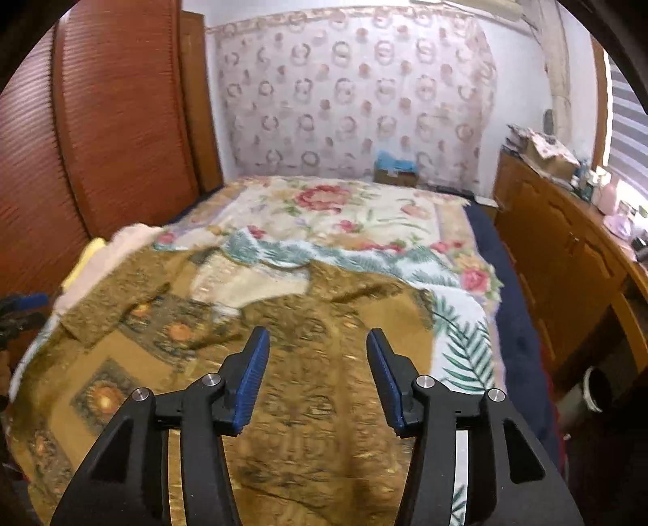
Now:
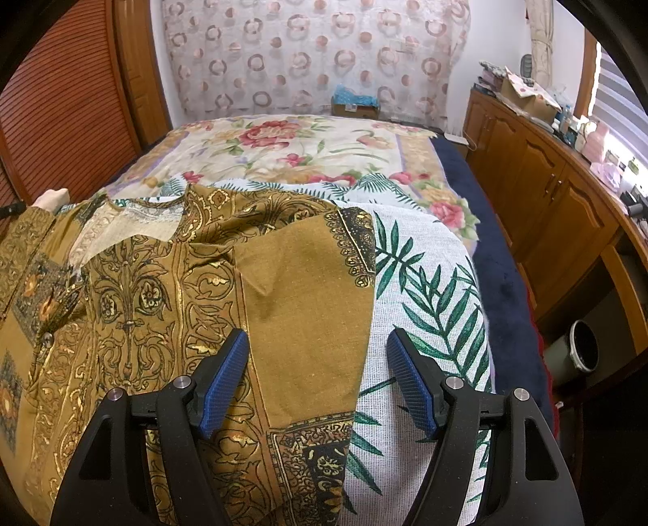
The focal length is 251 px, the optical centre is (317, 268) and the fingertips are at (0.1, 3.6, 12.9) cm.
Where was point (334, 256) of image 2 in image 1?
[415, 317]
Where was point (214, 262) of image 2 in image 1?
[348, 315]
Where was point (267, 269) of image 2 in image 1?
[380, 321]
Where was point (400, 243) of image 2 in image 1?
[446, 309]
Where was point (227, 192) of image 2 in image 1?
[343, 270]
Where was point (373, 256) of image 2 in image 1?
[433, 317]
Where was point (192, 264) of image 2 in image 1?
[335, 314]
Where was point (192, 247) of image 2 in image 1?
[335, 305]
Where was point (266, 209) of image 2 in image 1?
[374, 286]
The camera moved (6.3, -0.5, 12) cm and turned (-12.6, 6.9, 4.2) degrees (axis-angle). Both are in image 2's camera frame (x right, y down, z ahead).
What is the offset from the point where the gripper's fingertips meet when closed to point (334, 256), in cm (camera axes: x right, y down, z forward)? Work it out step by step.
In image 1: (415, 317)
Lens distortion: too large to triangulate
Depth ≈ 13.8 cm
Right of the camera = (x − centre x) × depth ÷ focal length = (334 − 317) × 13.8 ÷ 251 = 0.9 cm
Down from the camera = (y − centre y) × depth ÷ focal length = (256 − 268) × 13.8 ÷ 251 = -0.7 cm
Offset = (right, down, depth) − fingertips = (0.9, -0.7, 13.8) − (0.1, 3.6, 12.9) = (0.8, -4.3, 0.9) cm
Would the fingertips close on that exact spot? no
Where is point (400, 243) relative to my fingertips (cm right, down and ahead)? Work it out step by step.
In image 1: (446, 309)
Lens distortion: too large to triangulate
Depth ≈ 16.4 cm
Right of the camera ≈ 5.6 cm
Down from the camera ≈ -1.7 cm
Offset = (right, down, depth) − fingertips = (5.6, -1.7, 16.4) − (0.1, 3.6, 12.9) = (5.5, -5.3, 3.5) cm
Would the fingertips close on that exact spot? no
